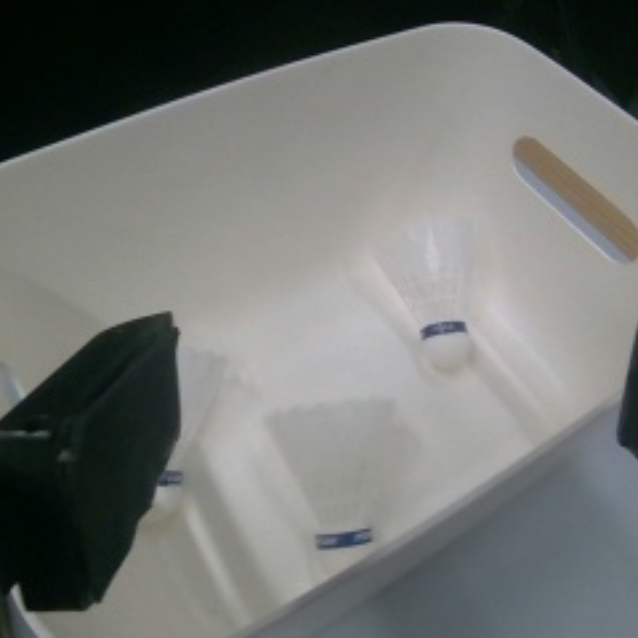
Let's figure out how wide the white plastic shuttlecock at (341,439) is. Give it in cm. A rough figure will do. Answer: 6 centimetres
Depth reading at the white plastic shuttlecock at (341,439)? Give it in cm. A rough figure will do. Answer: 31 centimetres
Judging from the image, how far is the white plastic shuttlecock at (341,439) from the white bin at (208,213)? Give it in cm. A rough figure will do. Answer: 13 centimetres
